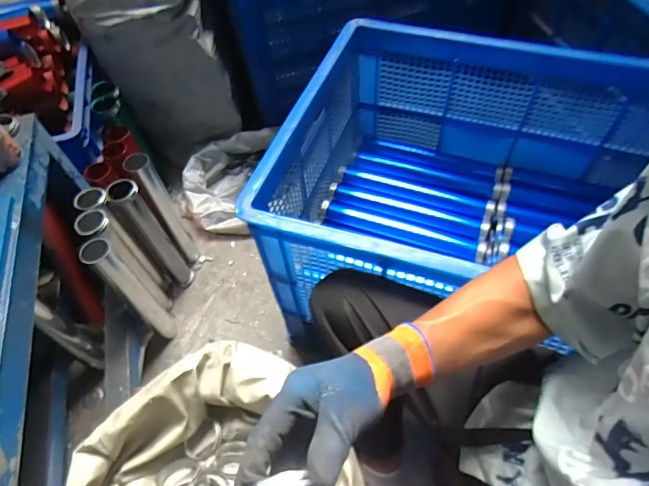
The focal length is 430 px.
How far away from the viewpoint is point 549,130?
0.902 meters

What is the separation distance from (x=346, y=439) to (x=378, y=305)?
11.02 inches

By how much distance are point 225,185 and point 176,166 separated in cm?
18.6

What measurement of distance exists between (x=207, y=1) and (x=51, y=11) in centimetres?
37.4

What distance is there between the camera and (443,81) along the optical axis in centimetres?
89.2

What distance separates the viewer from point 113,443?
573 mm

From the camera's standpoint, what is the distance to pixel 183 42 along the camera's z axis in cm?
108.5

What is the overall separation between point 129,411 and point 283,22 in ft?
2.950

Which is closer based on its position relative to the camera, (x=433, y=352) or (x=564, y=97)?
(x=433, y=352)

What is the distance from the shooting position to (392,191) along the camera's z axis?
0.996 meters

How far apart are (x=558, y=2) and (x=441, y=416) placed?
1009 millimetres

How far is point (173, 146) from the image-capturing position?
1.289m

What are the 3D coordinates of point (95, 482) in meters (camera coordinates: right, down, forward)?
(-0.295, 0.310, 0.560)

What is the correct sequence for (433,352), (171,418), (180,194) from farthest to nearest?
(180,194)
(171,418)
(433,352)

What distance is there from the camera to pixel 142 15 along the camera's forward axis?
1.020 m

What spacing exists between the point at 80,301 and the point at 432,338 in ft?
2.923

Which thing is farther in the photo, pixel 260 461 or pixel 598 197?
pixel 598 197

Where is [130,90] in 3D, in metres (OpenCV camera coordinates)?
(-0.515, -0.406, 1.155)

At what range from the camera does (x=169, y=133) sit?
125.9 cm

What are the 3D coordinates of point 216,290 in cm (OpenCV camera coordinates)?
(-27.8, 12.3, 112.0)

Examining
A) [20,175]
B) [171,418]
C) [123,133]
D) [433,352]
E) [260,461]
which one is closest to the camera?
[260,461]

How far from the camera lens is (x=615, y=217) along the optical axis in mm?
319
